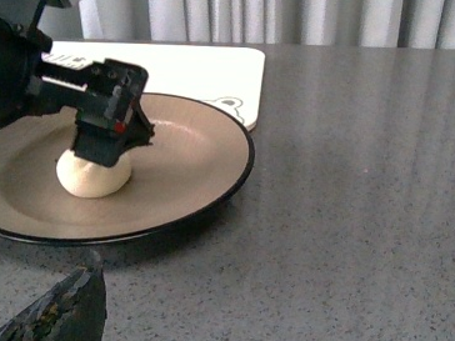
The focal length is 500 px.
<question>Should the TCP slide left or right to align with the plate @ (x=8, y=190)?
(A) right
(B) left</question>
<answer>(B) left</answer>
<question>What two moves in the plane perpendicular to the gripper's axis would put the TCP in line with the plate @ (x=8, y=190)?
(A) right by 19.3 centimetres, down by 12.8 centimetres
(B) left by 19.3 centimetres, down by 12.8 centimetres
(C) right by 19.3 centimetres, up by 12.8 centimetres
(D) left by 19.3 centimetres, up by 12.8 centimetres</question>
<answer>(B) left by 19.3 centimetres, down by 12.8 centimetres</answer>
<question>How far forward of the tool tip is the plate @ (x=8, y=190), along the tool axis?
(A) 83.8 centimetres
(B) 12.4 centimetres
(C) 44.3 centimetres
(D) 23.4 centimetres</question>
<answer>(D) 23.4 centimetres</answer>
